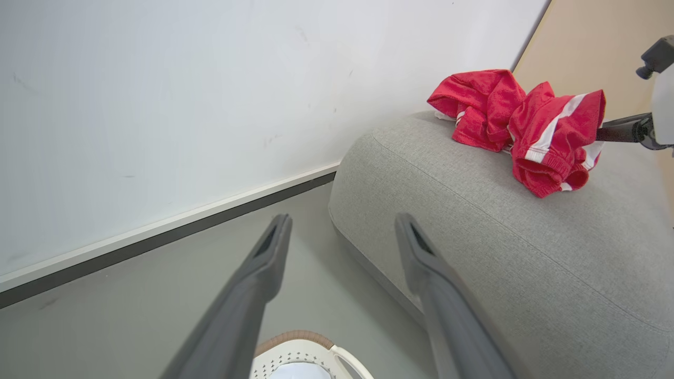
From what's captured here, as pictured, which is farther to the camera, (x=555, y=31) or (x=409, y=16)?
(x=555, y=31)

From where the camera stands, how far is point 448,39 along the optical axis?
0.841 metres

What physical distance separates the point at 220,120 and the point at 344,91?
0.322 meters

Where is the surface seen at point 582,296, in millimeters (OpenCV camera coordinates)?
(291, 135, 288)

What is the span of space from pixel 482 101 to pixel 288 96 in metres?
0.377

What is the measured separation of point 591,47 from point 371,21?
1041mm

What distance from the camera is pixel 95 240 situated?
1.497ft

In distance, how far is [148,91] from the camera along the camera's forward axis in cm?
38.3

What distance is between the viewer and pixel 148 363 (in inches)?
15.51

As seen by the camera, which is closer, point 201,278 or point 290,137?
point 201,278

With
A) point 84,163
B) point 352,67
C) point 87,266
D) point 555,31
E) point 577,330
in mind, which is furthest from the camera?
point 555,31

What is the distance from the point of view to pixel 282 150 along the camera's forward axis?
0.648 meters

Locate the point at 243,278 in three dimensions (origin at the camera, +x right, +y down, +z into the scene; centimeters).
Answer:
(-2.7, 2.8, 7.5)

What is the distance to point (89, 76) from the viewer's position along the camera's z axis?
326 millimetres

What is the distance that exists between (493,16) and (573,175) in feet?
2.868

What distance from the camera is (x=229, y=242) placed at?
1.949 feet

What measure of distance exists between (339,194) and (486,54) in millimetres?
1038

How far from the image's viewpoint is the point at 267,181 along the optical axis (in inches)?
26.73

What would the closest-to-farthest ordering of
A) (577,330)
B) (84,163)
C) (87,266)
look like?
(577,330) → (84,163) → (87,266)

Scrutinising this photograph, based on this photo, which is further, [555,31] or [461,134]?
[555,31]

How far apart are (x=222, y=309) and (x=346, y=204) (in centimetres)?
45.9

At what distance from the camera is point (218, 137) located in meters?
0.508

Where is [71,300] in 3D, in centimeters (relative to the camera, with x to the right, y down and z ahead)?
(-46.9, 21.2, 43.6)
